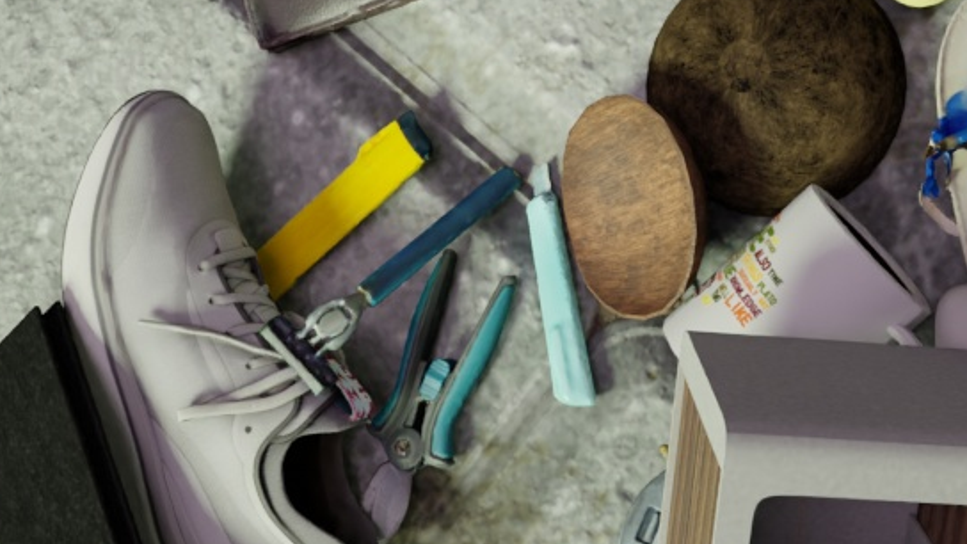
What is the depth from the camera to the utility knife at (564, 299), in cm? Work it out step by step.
Edges: (535, 163), (577, 408)
Actual size across the line of sight ≈ 11.9 cm
Size in the image = sqrt((577 - 535)^2 + (408 - 163)^2) = 249 px
Focal length ≈ 1630 px
Distance = focal length * actual size / size in the image = 1630 * 11.9 / 249 = 77.9 cm
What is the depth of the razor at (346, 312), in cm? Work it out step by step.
Edges: (510, 166), (313, 377)
Actual size across the line of sight ≈ 13.5 cm
Size in the image = sqrt((510 - 313)^2 + (377 - 166)^2) = 289 px
Distance = focal length * actual size / size in the image = 1630 * 13.5 / 289 = 76.1 cm
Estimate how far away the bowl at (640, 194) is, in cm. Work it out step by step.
Edges: (609, 96), (653, 319)
Actual size across the line of sight ≈ 10.3 cm
Size in the image = sqrt((653 - 609)^2 + (319 - 96)^2) = 227 px
Distance = focal length * actual size / size in the image = 1630 * 10.3 / 227 = 74.0 cm
